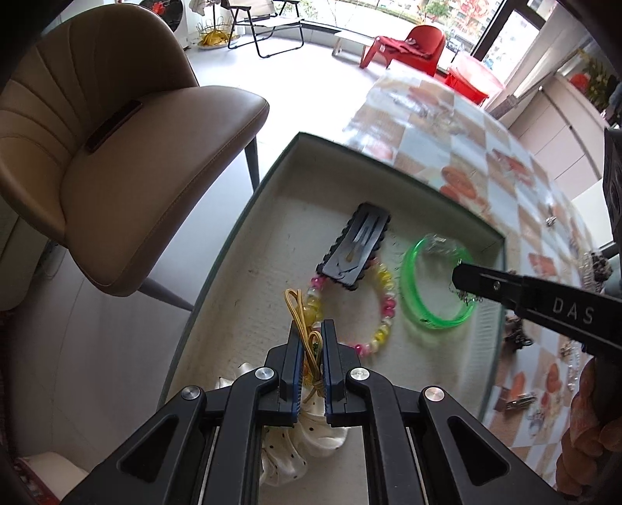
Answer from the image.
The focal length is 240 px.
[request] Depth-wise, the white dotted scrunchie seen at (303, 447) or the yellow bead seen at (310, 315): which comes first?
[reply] the white dotted scrunchie
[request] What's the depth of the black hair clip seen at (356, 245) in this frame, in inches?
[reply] about 6.4 inches
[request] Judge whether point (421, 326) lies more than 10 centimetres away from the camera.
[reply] yes
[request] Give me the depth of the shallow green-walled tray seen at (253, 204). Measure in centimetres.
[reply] about 14.6 centimetres
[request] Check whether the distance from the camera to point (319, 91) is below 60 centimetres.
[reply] no
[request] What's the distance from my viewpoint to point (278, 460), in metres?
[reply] about 0.103 metres
